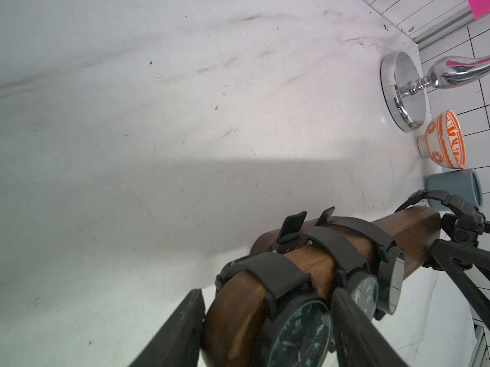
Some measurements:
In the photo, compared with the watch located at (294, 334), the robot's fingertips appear higher.
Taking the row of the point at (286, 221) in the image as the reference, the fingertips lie below it.
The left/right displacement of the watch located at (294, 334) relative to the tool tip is 0.4 inches right.
